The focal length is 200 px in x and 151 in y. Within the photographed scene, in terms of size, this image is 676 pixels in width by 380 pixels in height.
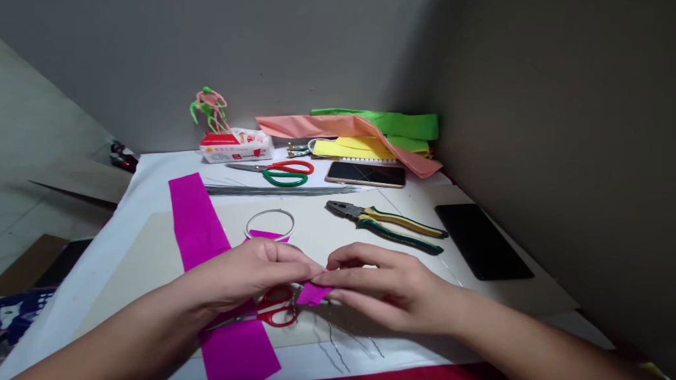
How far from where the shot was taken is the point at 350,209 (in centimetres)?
34.5

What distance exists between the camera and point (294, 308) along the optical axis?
0.229m

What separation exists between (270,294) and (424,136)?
50.5cm

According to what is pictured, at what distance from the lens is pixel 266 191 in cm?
42.3

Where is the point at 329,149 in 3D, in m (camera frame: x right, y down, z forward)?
(-0.022, -0.131, 0.524)

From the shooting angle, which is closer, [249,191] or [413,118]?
[249,191]

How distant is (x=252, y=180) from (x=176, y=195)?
6.27 inches

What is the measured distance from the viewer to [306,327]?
21.4cm

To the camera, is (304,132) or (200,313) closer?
(200,313)

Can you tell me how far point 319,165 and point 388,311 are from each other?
412mm

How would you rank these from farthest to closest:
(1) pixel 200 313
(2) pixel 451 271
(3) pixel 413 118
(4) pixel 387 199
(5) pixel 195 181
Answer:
1. (3) pixel 413 118
2. (5) pixel 195 181
3. (4) pixel 387 199
4. (2) pixel 451 271
5. (1) pixel 200 313

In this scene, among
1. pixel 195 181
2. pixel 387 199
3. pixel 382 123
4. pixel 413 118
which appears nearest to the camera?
pixel 387 199

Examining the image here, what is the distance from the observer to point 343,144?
1.769 ft

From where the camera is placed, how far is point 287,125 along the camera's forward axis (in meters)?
0.533

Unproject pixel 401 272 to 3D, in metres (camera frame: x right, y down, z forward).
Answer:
(0.050, 0.086, 0.154)

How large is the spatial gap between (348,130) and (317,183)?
222mm

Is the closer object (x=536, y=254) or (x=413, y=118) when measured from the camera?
(x=536, y=254)

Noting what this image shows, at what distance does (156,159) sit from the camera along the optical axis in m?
0.538

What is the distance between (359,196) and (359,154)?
174 mm

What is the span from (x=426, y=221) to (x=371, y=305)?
0.769 ft

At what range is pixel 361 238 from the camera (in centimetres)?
32.0

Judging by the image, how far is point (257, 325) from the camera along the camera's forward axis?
0.212m

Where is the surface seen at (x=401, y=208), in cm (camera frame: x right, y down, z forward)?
(11.3, 4.5, 37.2)
